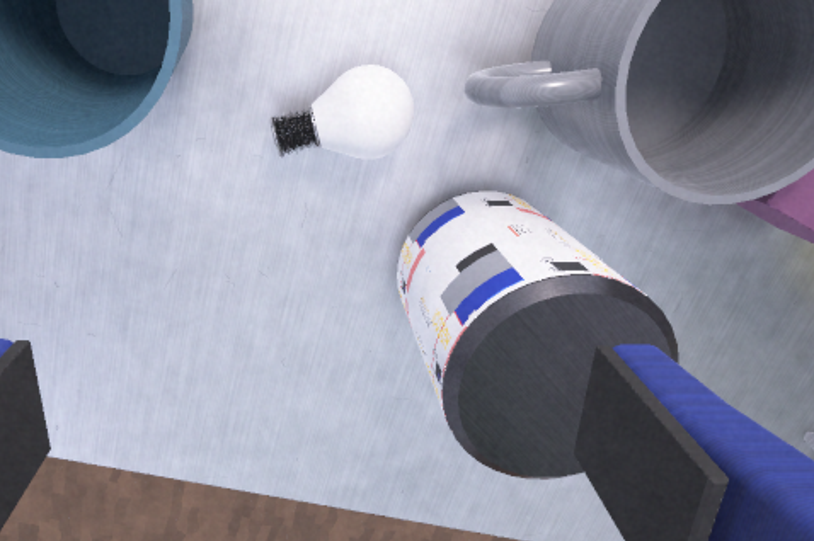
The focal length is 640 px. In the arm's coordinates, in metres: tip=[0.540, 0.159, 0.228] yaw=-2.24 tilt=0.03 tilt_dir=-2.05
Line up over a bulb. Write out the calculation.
Bulb: at (351, 116)
Where the gripper would land: (303, 160)
Offset right in the picture ~ 0.018 m
Offset up in the picture ~ 0.023 m
Picture right, in the arm's axes = (cos(yaw), sin(yaw)) = (cos(-2.24), sin(-2.24)) = (-0.620, -0.784)
Picture up, in the arm's axes = (-sin(yaw), cos(yaw)) = (0.784, -0.620)
Move = offset right * picture right + offset up * picture up = 0.018 * (-0.620, -0.784) + 0.023 * (0.784, -0.620) = (0.007, -0.028) m
Target = tip + move = (0.540, 0.159) + (0.007, -0.028) = (0.547, 0.131) m
Length of the move = sqrt(0.007**2 + (-0.028)**2) = 0.029 m
Lined up already (within 0.02 m)? 0.029 >= 0.02, so no
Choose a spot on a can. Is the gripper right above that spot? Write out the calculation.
Can: at (516, 327)
Where the gripper would land: (303, 160)
Offset right in the picture ~ 0.062 m
Offset up in the picture ~ -0.027 m
Picture right, in the arm's axes = (cos(yaw), sin(yaw)) = (cos(-2.24), sin(-2.24)) = (-0.620, -0.784)
Picture up, in the arm's axes = (-sin(yaw), cos(yaw)) = (0.784, -0.620)
Move = offset right * picture right + offset up * picture up = 0.062 * (-0.620, -0.784) + (-0.027) * (0.784, -0.620) = (-0.060, -0.032) m
Target = tip + move = (0.540, 0.159) + (-0.060, -0.032) = (0.480, 0.127) m
Length of the move = sqrt((-0.060)**2 + (-0.032)**2) = 0.068 m
Lined up (within 0.02 m)? 0.068 >= 0.02, so no
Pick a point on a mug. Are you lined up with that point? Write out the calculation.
Mug: at (692, 89)
Where the gripper would land: (303, 160)
Offset right in the picture ~ 0.160 m
Offset up in the picture ~ 0.031 m
Picture right, in the arm's axes = (cos(yaw), sin(yaw)) = (cos(-2.24), sin(-2.24)) = (-0.620, -0.784)
Picture up, in the arm's axes = (-sin(yaw), cos(yaw)) = (0.784, -0.620)
Move = offset right * picture right + offset up * picture up = 0.160 * (-0.620, -0.784) + 0.031 * (0.784, -0.620) = (-0.075, -0.145) m
Target = tip + move = (0.540, 0.159) + (-0.075, -0.145) = (0.465, 0.014) m
Length of the move = sqrt((-0.075)**2 + (-0.145)**2) = 0.163 m
Lined up (within 0.02 m)? 0.163 >= 0.02, so no
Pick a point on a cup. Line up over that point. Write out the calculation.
Cup: at (36, 65)
Where the gripper would land: (303, 160)
Offset right in the picture ~ -0.092 m
Offset up in the picture ~ 0.039 m
Picture right, in the arm's axes = (cos(yaw), sin(yaw)) = (cos(-2.24), sin(-2.24)) = (-0.620, -0.784)
Picture up, in the arm's axes = (-sin(yaw), cos(yaw)) = (0.784, -0.620)
Move = offset right * picture right + offset up * picture up = -0.092 * (-0.620, -0.784) + 0.039 * (0.784, -0.620) = (0.088, 0.048) m
Target = tip + move = (0.540, 0.159) + (0.088, 0.048) = (0.628, 0.207) m
Length of the move = sqrt(0.088**2 + 0.048**2) = 0.100 m
Lined up already (within 0.02 m)? 0.100 >= 0.02, so no
